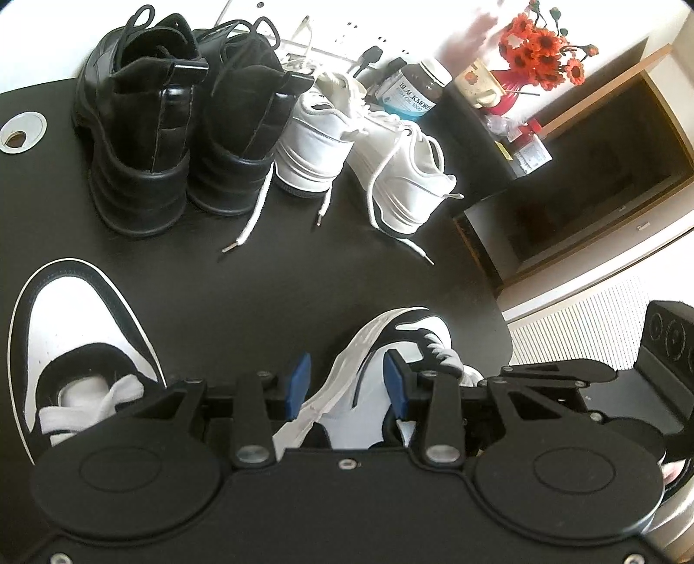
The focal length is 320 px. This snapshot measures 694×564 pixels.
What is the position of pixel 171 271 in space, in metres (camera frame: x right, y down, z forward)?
(-0.146, -0.008, 0.241)

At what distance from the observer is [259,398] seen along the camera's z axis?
81 mm

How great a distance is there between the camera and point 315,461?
2.25 inches

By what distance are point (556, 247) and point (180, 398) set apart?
313.5 cm

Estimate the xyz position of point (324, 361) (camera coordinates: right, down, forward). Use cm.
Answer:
(-2.2, 7.7, 30.4)

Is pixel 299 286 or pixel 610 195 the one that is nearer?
pixel 299 286

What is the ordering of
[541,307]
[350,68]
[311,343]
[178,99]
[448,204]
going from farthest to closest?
[541,307], [448,204], [350,68], [311,343], [178,99]

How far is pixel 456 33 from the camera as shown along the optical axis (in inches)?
21.09

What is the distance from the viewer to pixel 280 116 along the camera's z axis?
0.754 ft

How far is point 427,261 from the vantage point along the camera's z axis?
19.31 inches

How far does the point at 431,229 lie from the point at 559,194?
2.693 meters

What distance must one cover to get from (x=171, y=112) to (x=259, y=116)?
0.247 feet

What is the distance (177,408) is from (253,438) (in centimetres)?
3.3

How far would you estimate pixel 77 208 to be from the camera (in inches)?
7.80

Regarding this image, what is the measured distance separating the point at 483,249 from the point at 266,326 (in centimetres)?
265.3

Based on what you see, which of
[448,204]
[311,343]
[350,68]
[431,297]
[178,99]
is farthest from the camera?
[448,204]

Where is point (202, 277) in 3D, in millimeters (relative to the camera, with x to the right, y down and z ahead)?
(-124, -4, 259)

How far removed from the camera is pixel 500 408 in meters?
0.073

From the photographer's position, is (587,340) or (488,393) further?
(587,340)

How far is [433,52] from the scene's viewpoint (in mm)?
575

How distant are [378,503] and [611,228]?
2659 millimetres

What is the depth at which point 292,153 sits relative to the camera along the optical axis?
324mm

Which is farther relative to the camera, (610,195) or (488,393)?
(610,195)
